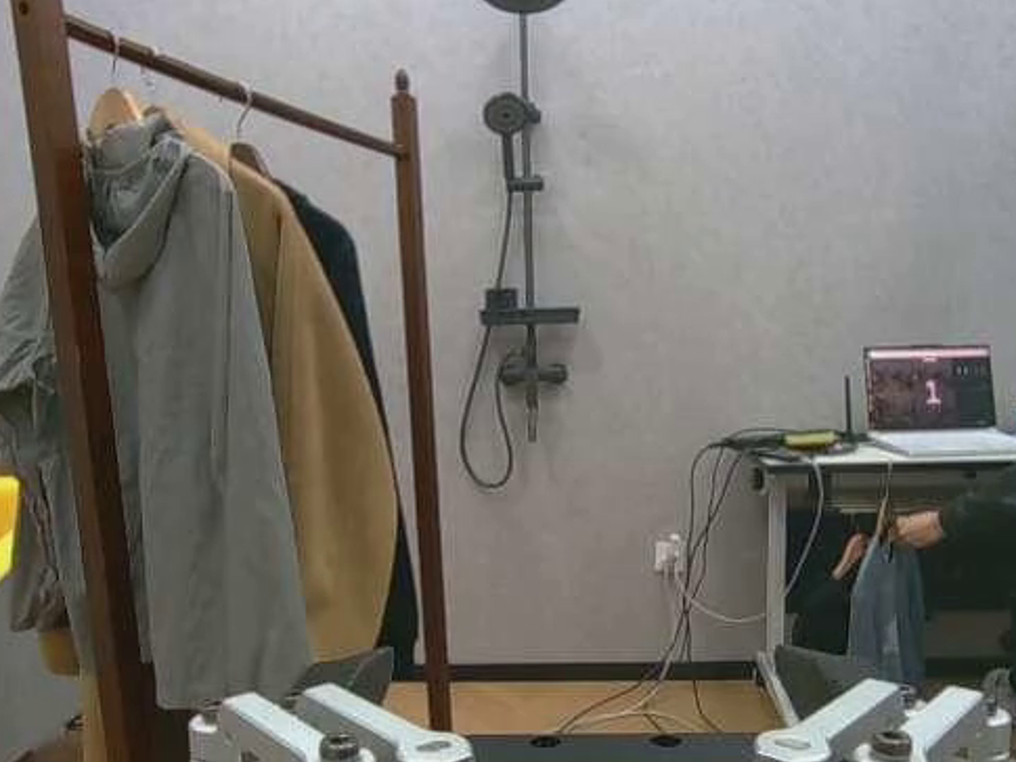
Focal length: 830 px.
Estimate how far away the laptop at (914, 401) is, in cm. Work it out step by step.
Physical span ≈ 33.6 cm
Opposite edges: (868, 403), (994, 400)
Span in pixels = √((994 - 868)² + (403 - 400)²) = 126 px
Depth = focal length · physical span / span in pixels = 830 · 33.6 / 126 = 221.3 cm
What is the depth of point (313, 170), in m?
2.322
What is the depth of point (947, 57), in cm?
219.0
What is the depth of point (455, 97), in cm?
227.2
